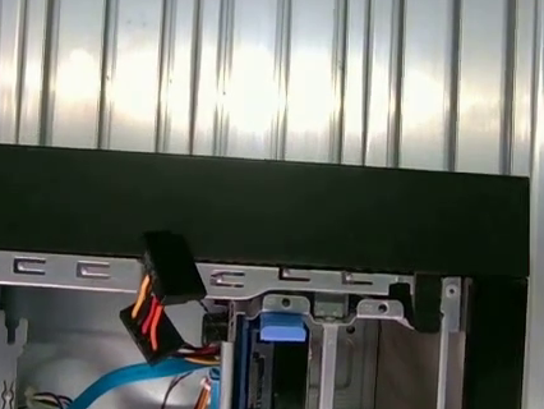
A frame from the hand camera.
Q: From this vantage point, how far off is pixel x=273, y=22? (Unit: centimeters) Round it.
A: 36 centimeters
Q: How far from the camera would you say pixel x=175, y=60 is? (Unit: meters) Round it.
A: 0.35 meters
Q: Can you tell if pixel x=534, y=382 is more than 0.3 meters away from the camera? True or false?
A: true
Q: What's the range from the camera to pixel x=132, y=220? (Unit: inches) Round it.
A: 7 inches
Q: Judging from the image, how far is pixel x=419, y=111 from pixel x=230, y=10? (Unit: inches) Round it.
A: 6 inches
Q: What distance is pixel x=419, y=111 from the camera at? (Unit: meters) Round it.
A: 0.36 meters
